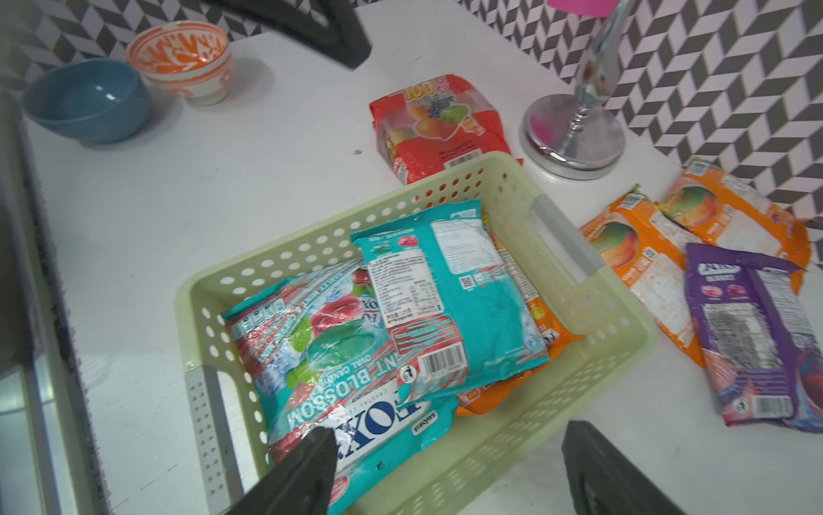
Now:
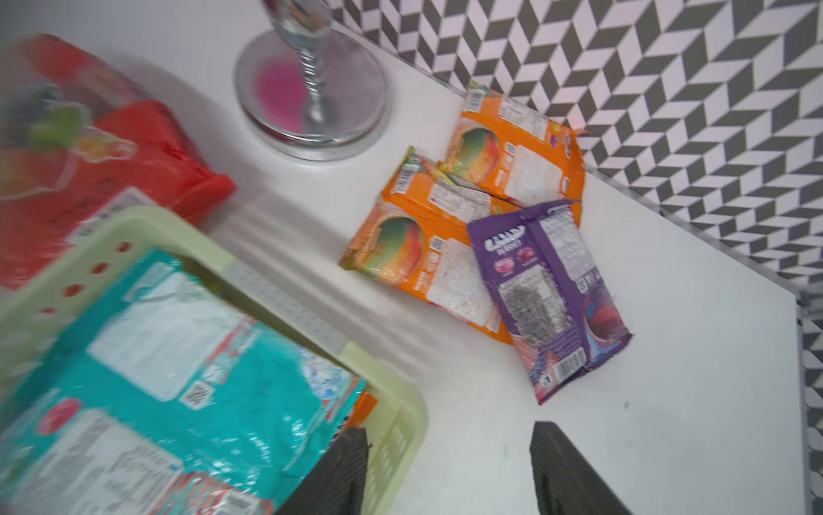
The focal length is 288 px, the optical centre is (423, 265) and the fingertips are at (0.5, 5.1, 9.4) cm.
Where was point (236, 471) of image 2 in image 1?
[467, 335]
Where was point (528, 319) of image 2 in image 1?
[732, 341]
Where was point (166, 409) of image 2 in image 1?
[450, 277]
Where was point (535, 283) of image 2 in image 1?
[744, 315]
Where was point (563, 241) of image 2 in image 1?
[780, 294]
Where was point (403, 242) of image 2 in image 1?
[621, 242]
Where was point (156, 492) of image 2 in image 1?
[427, 311]
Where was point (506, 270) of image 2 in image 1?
[712, 295]
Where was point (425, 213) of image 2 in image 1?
[644, 229]
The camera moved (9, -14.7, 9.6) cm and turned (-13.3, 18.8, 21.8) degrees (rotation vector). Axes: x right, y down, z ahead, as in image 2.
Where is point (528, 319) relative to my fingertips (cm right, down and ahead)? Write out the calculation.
Same point in image 1: (732, 341)
Lens distortion: small
Without the rotation = (732, 341) rotated by (13.3, -18.8, -21.8) degrees = (574, 187)
Disparity in y = 187 - 319 = -132 px
Pixels from centre = 187 - 265 = -78 px
Depth = (focal length * move down - pixels from centre * move ahead) / disparity = (288 * (-14.7) - (-78) * 9.6) / (-132) = (-4233.6 - (-748.8)) / (-132) = -3484.8 / (-132) = 26.4 cm
Right of the camera ~ 9.6 cm
Down from the camera ~ 4.6 cm
From the fingertips = (right, down, depth) - fingertips = (9.6, 4.6, 26.4) - (0.5, 5.1, 9.4) = (9.1, -0.5, 17.0) cm
Between the fingers? no
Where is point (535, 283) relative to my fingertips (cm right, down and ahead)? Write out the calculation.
Same point in image 1: (744, 315)
Lens distortion: small
Without the rotation = (744, 315) rotated by (13.3, -18.8, -21.8) degrees = (577, 164)
Disparity in y = 164 - 283 = -119 px
Pixels from centre = 164 - 265 = -101 px
Depth = (focal length * move down - pixels from centre * move ahead) / disparity = (288 * (-14.7) - (-101) * 9.6) / (-119) = (-4233.6 - (-969.6)) / (-119) = -3264 / (-119) = 27.4 cm
Right of the camera = (x - centre x) * depth / focal length = (535 - 423) * 27.4 / 288 = 10.7 cm
Down from the camera = (y - centre y) * depth / focal length = (283 - 265) * 27.4 / 288 = 1.7 cm
From the fingertips = (right, down, depth) - fingertips = (10.7, 1.7, 27.4) - (0.5, 5.1, 9.4) = (10.2, -3.4, 18.0) cm
Between the fingers? no
